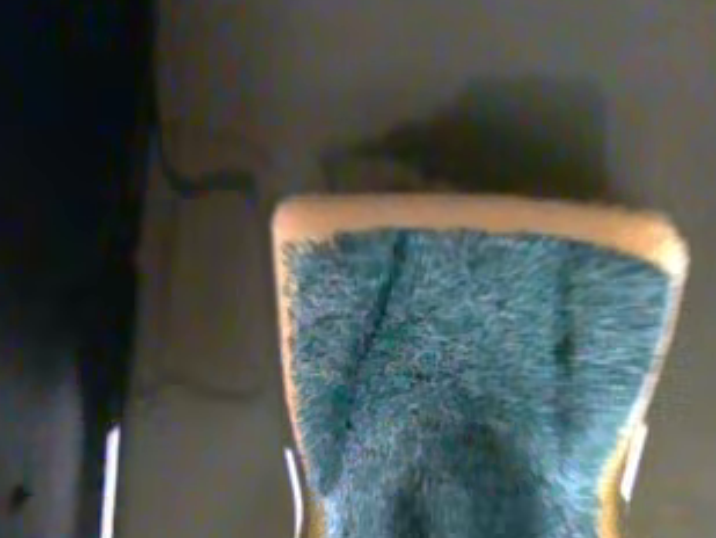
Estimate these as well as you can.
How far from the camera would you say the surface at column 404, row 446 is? 9.8 cm
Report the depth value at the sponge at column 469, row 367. 9.4 cm
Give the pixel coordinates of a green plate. not in view
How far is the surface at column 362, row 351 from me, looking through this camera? 9.7 cm
